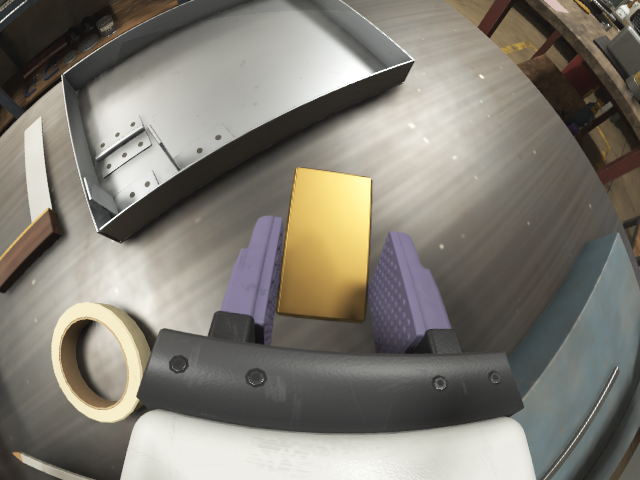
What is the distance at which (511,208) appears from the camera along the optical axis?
274 millimetres

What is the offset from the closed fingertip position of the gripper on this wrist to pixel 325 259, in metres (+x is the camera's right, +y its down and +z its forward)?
(-0.002, 0.002, 0.011)

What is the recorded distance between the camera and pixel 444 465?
44 millimetres

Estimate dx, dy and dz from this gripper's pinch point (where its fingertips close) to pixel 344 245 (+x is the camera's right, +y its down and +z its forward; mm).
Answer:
(8, -5, 14)

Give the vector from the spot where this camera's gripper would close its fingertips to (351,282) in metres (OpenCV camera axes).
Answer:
(0.011, 0.013, 0.009)

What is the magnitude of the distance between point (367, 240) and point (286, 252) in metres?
0.041

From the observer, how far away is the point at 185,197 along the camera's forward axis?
0.773ft

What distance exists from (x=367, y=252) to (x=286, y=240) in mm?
41

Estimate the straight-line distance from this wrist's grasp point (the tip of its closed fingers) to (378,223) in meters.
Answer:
0.130

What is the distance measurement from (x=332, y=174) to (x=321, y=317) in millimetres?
76

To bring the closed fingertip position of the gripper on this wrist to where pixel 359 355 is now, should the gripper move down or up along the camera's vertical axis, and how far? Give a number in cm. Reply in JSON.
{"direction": "down", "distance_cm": 2.0}

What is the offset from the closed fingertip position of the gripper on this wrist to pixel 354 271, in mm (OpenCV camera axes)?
(12, 8, 11)

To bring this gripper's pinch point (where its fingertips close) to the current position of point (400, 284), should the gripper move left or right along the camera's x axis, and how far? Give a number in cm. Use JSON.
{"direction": "right", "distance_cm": 2.4}

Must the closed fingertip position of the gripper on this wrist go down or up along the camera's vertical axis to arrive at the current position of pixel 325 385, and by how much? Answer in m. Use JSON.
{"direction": "down", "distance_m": 0.024}

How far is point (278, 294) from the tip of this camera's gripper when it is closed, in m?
0.030

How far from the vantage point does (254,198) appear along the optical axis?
0.244 meters

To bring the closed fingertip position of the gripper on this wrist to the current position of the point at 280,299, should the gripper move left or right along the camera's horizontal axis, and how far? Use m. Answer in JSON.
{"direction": "left", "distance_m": 0.023}

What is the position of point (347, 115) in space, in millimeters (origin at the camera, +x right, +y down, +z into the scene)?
(28, -125, 274)

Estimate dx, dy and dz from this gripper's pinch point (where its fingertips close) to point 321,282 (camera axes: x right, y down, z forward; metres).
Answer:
(-0.004, 0.012, 0.007)

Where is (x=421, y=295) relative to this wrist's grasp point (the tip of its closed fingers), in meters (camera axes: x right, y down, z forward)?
(0.029, 0.011, -0.039)
